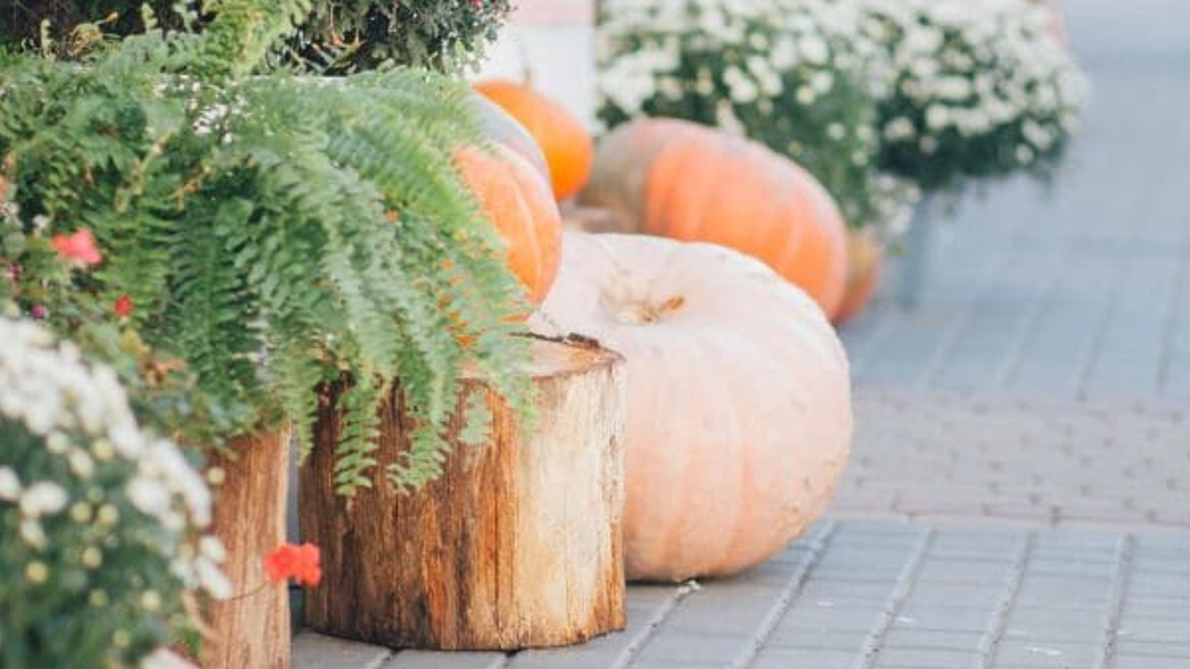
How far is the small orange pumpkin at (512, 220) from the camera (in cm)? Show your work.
Edge pixels: (462, 147), (544, 300)
True size: about 35.9 cm
Apparent size = sqrt((544 - 462)^2 + (300 - 147)^2) = 174 px
Focal length: about 2910 px
Distance from the camera = focal length * true size / apparent size = 2910 * 35.9 / 174 = 600.4 cm
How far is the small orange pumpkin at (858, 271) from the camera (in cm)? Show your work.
Edge pixels: (863, 229), (847, 323)
True size: about 31.1 cm
Apparent size = sqrt((863 - 847)^2 + (323 - 229)^2) = 95 px
Distance from the camera = focal length * true size / apparent size = 2910 * 31.1 / 95 = 952.6 cm
